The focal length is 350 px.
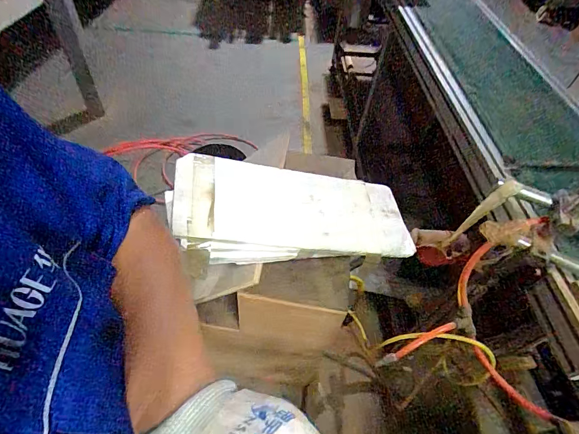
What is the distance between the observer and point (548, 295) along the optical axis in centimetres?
68.6

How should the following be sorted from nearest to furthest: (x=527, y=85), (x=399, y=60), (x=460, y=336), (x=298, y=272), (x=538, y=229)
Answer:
(x=538, y=229), (x=460, y=336), (x=298, y=272), (x=527, y=85), (x=399, y=60)

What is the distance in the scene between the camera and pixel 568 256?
635 millimetres

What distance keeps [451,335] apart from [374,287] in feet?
2.371

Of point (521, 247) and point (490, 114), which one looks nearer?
point (521, 247)

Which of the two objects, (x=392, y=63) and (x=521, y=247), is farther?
(x=392, y=63)

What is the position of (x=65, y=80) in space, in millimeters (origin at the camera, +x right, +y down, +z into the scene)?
(-334, -204, 515)

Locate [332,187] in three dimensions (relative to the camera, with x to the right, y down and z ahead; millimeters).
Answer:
(106, -72, 874)

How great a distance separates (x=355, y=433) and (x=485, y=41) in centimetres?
153.3

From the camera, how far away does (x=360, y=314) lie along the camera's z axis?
1.464 meters

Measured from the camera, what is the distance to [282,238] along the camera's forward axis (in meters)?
0.731

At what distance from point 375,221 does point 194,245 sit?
442mm

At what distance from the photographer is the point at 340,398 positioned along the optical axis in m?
1.326

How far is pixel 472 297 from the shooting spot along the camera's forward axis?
759 mm

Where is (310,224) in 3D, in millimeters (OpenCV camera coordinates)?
(46, 17, 779)

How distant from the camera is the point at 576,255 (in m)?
0.635

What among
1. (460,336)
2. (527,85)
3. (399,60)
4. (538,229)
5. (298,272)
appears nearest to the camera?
(538,229)

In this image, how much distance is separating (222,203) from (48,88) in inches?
13.97

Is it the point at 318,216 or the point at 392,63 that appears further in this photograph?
the point at 392,63

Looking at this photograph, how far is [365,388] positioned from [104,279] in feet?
4.107

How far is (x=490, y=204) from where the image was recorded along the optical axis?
0.676 metres

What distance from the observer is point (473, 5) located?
152.5 centimetres

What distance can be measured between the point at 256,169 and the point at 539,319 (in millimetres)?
673
